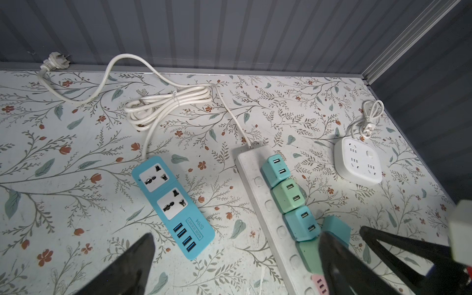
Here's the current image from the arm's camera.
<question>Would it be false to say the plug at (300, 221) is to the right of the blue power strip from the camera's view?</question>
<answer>no</answer>
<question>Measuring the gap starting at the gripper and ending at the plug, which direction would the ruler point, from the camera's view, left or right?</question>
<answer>right</answer>
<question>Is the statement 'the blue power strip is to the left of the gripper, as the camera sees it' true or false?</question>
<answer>true</answer>
